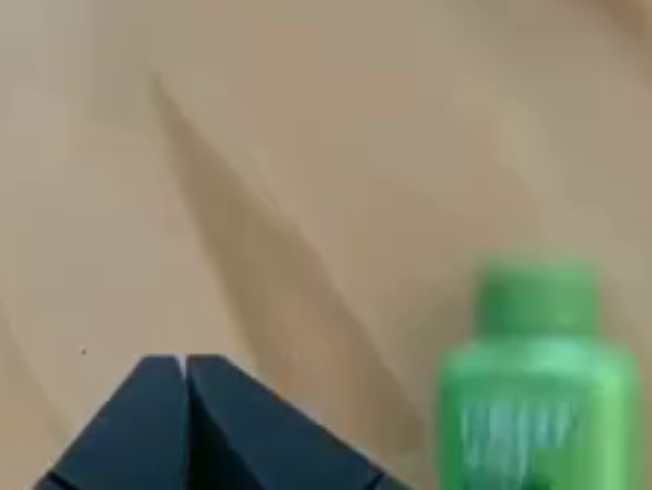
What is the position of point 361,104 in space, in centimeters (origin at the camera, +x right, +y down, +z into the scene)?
(0.8, -3.5, 24.3)

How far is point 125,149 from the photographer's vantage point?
10.08 inches

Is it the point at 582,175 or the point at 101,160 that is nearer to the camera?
the point at 582,175

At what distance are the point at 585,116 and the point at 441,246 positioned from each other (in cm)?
4.3

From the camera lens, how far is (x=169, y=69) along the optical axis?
0.26 m

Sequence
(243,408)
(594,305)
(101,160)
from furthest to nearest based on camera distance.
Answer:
1. (101,160)
2. (594,305)
3. (243,408)

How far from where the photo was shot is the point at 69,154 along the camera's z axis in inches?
10.25

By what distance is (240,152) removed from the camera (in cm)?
24.9

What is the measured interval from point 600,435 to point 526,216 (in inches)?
2.11

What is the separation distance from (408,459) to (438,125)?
7.8 cm

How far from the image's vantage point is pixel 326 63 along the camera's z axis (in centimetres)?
24.6

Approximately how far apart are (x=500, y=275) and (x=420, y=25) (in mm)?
69

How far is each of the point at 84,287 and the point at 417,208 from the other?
3.55 inches

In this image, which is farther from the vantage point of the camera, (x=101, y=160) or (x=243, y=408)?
(x=101, y=160)

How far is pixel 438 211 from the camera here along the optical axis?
235 mm

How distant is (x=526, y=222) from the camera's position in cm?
23.0

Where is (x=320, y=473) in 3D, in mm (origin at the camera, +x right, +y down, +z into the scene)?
(-1, 18, 76)

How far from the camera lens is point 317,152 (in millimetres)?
244

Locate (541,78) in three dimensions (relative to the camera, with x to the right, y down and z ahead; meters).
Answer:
(0.048, -0.038, 0.234)

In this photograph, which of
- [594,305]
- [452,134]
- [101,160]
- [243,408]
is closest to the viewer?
[243,408]

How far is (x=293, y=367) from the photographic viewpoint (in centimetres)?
23.7

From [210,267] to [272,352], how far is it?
2.7 centimetres
